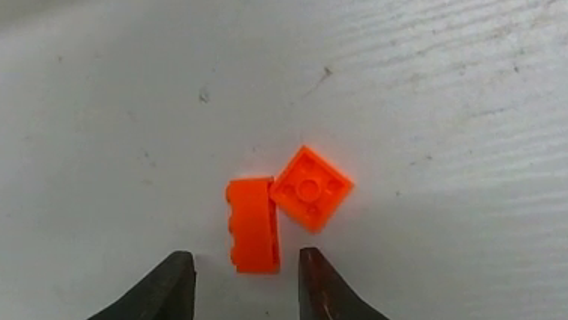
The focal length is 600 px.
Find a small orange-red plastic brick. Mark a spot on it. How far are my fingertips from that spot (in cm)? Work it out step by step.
Where the fingertips would meet: at (245, 262), depth: about 14.9 cm
Small orange-red plastic brick: at (312, 187), depth: about 14.8 cm
Ahead = object depth - fingertip depth = 14.8 - 14.9 = -0.1 cm
Right of the fingertips: about 1.7 cm
Down from the fingertips: about -1.9 cm
Straight-line distance = sqrt(ahead^2 + right^2 + down^2) = sqrt((-0.1)^2 + 1.7^2 + (-1.9)^2) = 2.6 cm
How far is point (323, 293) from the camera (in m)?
0.109
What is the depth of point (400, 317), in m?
0.148
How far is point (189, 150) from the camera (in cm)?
15.8
